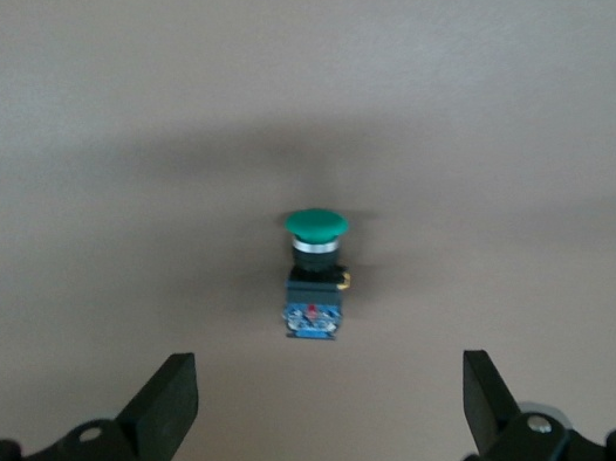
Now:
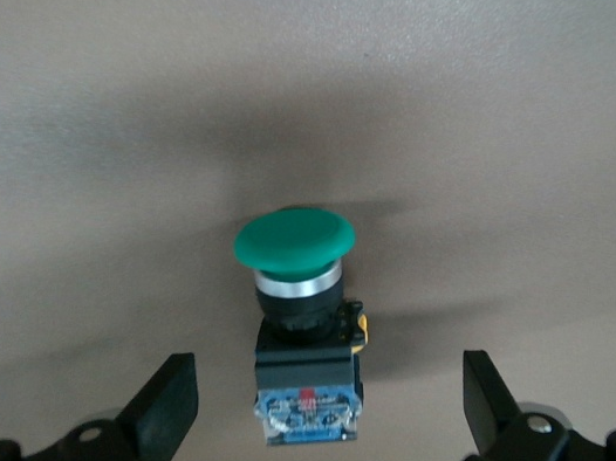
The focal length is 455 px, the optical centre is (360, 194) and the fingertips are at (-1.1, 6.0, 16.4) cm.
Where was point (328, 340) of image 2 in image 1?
[327, 280]
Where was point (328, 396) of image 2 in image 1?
[323, 311]
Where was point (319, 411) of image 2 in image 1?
[317, 319]
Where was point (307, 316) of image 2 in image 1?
[317, 264]
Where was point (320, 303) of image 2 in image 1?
[326, 258]
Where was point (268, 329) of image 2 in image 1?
[295, 268]
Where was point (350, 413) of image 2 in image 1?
[334, 323]
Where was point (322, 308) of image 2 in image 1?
[326, 261]
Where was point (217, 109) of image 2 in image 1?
[268, 142]
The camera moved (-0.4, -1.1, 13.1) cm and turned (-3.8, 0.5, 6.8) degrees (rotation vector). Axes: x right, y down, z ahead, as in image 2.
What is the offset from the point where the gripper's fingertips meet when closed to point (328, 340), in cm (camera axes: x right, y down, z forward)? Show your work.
Match in image 1: (327, 280)
Lens distortion: small
With the camera's turn undone = (327, 280) rotated by (3.8, -0.5, -6.8) degrees = (332, 253)
Shift in y = 253 − 340 = -87 px
Pixels from centre = 253 − 194 = 59 px
Depth = (focal length × move down − pixels from centre × move ahead) ÷ shift = (455 × (-1.1) − 59 × 13.1) ÷ (-87) = (-500.5 − 772.9) ÷ (-87) = -1273.4 ÷ (-87) = 14.6 cm
Right of the camera = (x − centre x) × depth ÷ focal length = (328 − 360) × 14.6 ÷ 455 = -1.0 cm
Down from the camera = (y − centre y) × depth ÷ focal length = (340 − 194) × 14.6 ÷ 455 = 4.7 cm
Offset = (right, down, depth) − fingertips = (-1.0, 4.7, 14.6) − (-1.1, 6.0, 16.4) = (0.1, -1.3, -1.8) cm
Between the fingers? maybe
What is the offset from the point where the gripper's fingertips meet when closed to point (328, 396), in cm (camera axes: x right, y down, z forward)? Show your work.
Match in image 1: (323, 311)
Lens distortion: small
With the camera's turn undone = (323, 311) rotated by (3.8, -0.5, -6.8) degrees = (332, 283)
Shift in y = 283 − 396 = -113 px
Pixels from centre = 283 − 194 = 89 px
Depth = (focal length × move down − pixels from centre × move ahead) ÷ shift = (455 × (-1.1) − 89 × 13.1) ÷ (-113) = (-500.5 − 1165.9) ÷ (-113) = -1666.4 ÷ (-113) = 14.7 cm
Right of the camera = (x − centre x) × depth ÷ focal length = (328 − 360) × 14.7 ÷ 455 = -1.0 cm
Down from the camera = (y − centre y) × depth ÷ focal length = (396 − 194) × 14.7 ÷ 455 = 6.5 cm
Offset = (right, down, depth) − fingertips = (-1.0, 6.5, 14.7) − (-1.1, 6.0, 16.4) = (0.1, 0.5, -1.7) cm
Between the fingers? yes
